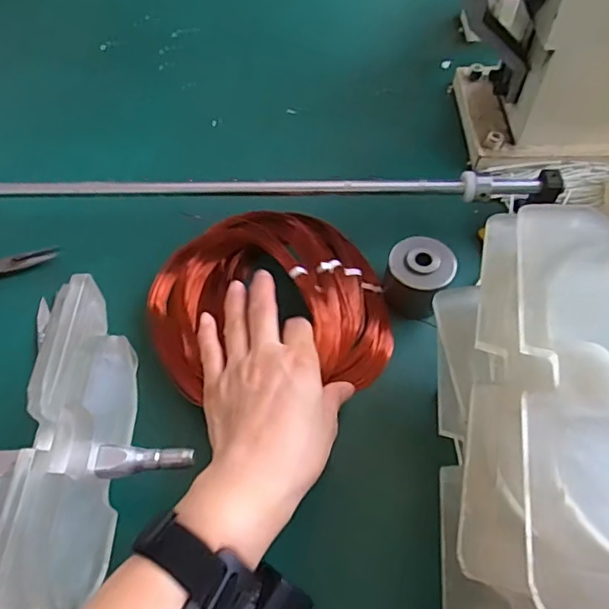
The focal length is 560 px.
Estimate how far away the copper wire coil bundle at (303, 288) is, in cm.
42.1
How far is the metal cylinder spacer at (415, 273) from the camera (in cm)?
41.7
